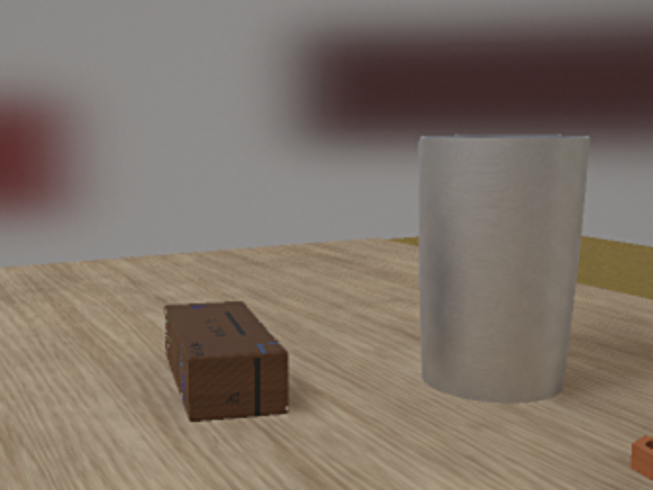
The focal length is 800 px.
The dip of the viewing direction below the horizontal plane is 9 deg.
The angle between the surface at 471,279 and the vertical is 2 deg.
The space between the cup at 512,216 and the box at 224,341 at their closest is 65 millimeters.
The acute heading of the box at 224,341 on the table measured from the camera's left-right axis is 73 deg.
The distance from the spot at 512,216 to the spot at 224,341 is 121 millimeters.
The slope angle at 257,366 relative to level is 90 deg.
